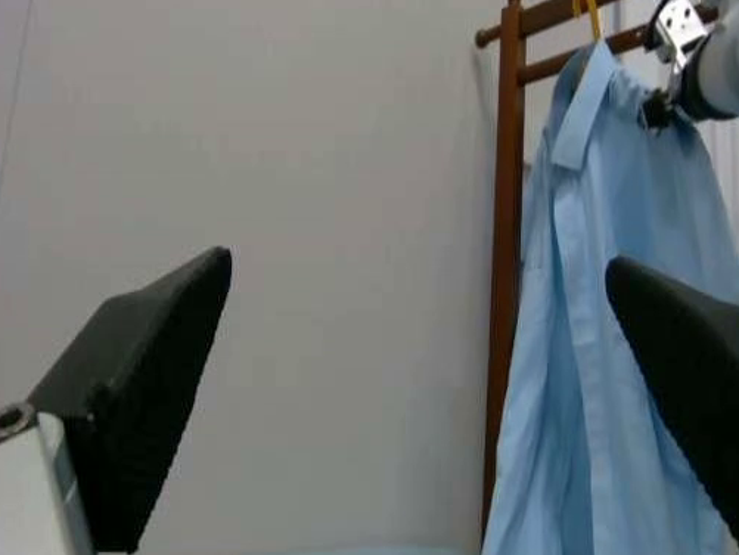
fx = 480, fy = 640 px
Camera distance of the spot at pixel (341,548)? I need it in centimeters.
~63.2 centimeters
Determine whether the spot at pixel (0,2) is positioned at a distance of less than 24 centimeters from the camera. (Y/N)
N
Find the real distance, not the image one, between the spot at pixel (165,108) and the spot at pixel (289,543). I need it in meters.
~0.412 meters
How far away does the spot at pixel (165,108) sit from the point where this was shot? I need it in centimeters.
~52.9 centimeters
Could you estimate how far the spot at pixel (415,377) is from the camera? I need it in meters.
~0.716 meters
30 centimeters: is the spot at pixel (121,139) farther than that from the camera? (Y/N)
Y
